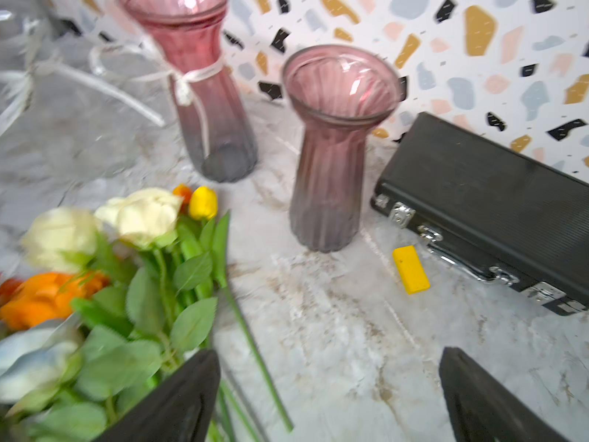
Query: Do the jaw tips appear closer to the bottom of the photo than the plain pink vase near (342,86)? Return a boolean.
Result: True
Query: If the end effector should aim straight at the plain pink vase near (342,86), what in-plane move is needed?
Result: Right by 0.8 cm, up by 8.8 cm
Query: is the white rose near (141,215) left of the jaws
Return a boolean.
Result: True
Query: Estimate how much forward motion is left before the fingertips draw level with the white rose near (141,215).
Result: 17.8 cm
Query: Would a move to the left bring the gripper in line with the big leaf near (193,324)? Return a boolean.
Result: True
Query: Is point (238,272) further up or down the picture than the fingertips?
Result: Up
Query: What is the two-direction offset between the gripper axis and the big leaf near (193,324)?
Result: Left by 14.3 cm, down by 11.5 cm
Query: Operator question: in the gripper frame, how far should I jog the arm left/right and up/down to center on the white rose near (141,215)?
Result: Left by 20.8 cm, down by 2.9 cm
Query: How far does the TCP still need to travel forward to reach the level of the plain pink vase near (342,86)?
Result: 18.4 cm
